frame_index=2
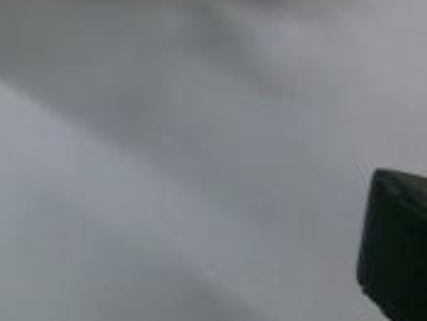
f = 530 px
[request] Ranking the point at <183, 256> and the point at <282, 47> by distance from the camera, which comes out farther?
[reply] the point at <282, 47>
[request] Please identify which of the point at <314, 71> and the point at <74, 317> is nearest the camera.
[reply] the point at <74, 317>
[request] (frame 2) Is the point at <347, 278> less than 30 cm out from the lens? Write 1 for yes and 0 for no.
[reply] 1
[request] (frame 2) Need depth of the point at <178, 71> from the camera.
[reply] 17.8 cm
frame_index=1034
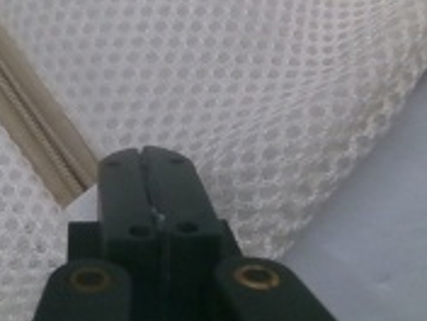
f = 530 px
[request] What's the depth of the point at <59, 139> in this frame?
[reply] 10.7 cm
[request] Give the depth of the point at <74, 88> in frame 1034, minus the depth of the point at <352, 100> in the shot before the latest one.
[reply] -7.0 cm
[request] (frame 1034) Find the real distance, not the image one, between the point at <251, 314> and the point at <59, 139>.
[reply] 6.2 cm
